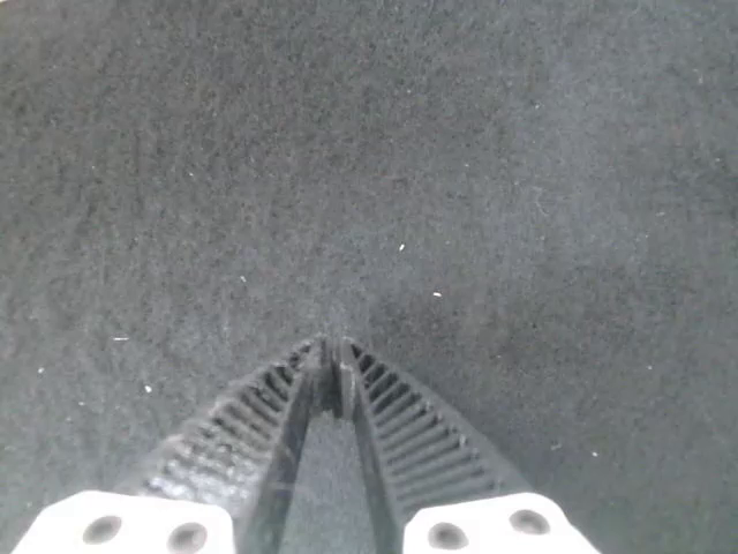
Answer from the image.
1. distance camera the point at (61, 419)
14.8 centimeters
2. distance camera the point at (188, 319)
14.9 centimeters
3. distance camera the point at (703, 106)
15.4 centimeters
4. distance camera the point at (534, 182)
15.4 centimeters
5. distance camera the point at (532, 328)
15.1 centimeters
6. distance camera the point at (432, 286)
15.1 centimeters
